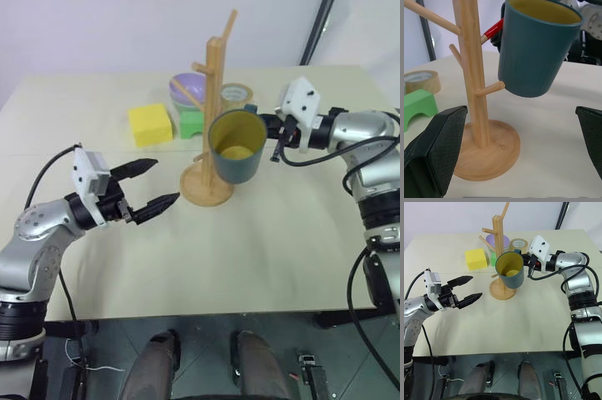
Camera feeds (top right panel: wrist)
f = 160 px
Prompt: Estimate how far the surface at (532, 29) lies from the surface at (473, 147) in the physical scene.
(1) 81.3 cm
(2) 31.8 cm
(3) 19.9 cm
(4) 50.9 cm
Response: 3

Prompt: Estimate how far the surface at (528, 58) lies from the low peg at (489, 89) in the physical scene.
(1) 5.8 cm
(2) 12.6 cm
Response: 1

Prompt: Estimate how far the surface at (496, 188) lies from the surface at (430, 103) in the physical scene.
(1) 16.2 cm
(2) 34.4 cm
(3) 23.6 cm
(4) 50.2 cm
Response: 3

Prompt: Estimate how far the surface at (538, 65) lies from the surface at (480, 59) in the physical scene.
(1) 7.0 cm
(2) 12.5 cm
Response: 1

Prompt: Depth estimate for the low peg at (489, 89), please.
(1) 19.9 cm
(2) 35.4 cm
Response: 1

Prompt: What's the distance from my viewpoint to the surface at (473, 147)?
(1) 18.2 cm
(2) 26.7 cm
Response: 2

